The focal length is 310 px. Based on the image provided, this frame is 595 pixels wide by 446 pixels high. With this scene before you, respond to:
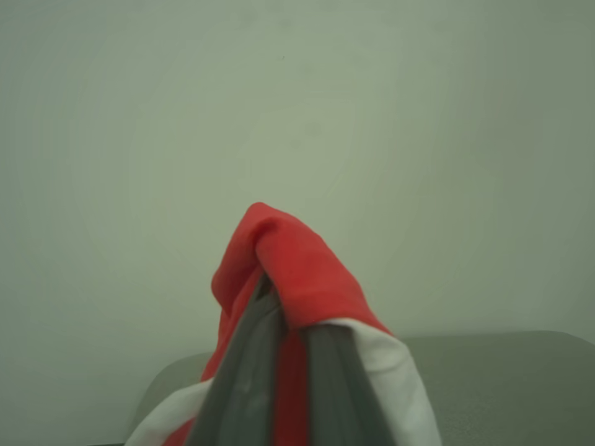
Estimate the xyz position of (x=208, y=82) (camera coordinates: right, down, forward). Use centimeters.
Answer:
(-13.8, -21.9, 49.4)

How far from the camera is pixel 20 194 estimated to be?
1.613 feet

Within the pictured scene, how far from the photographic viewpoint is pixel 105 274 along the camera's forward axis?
21.75 inches

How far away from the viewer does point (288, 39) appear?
0.493m

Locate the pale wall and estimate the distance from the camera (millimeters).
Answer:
(305, 93), 518 millimeters

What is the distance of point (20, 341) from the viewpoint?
0.556 metres

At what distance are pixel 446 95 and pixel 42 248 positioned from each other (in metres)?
0.760

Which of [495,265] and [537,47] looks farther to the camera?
[495,265]

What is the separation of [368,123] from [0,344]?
798 millimetres

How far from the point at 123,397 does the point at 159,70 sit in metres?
0.645

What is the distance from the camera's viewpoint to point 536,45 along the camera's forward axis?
21.84 inches

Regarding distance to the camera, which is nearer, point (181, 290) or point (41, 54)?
point (41, 54)

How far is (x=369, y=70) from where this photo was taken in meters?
0.524

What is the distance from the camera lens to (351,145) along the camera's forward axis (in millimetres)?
554

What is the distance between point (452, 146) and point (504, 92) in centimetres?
13.5

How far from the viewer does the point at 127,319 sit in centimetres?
58.4

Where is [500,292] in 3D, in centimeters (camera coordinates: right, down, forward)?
(48.1, 16.4, 69.0)
